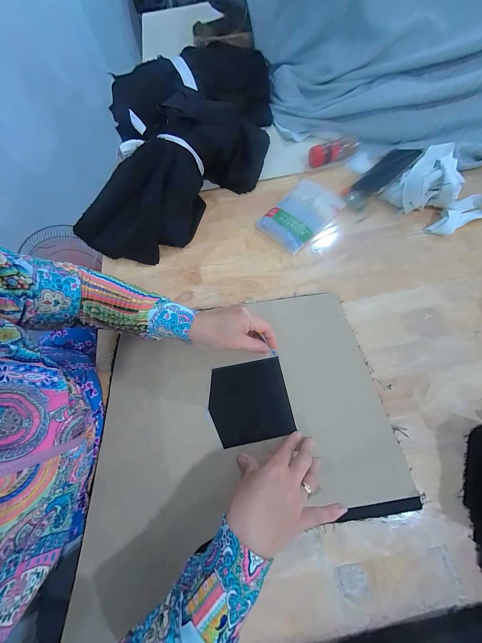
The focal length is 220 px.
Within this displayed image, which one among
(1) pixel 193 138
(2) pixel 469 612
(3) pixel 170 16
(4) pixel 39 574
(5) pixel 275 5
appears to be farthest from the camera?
(3) pixel 170 16

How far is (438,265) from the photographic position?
41.2 centimetres

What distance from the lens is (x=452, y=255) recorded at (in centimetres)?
41.6

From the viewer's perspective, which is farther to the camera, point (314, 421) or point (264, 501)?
point (314, 421)

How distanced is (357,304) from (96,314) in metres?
0.422

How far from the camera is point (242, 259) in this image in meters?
0.444

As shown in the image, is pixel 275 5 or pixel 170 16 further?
pixel 170 16

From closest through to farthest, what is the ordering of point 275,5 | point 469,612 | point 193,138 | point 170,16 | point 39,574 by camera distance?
point 39,574, point 469,612, point 193,138, point 275,5, point 170,16

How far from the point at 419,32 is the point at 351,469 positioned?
83.4 cm

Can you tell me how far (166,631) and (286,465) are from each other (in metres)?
0.163

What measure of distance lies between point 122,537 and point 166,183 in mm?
570

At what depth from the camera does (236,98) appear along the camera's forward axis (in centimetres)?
49.4

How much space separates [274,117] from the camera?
598 millimetres

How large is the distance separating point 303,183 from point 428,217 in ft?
0.880

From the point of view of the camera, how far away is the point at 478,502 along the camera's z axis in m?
0.273

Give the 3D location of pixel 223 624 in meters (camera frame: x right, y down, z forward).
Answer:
(-0.014, 0.245, 0.176)

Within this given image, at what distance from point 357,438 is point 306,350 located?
14.1cm

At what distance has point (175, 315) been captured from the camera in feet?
0.986

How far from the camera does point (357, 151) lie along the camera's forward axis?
1.692ft

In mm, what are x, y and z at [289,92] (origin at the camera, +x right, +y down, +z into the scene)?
(128, -602, 572)

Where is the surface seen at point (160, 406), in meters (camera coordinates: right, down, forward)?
(-0.126, 0.133, 0.341)

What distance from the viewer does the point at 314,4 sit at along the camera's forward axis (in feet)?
1.633

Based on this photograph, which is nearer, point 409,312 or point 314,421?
point 314,421
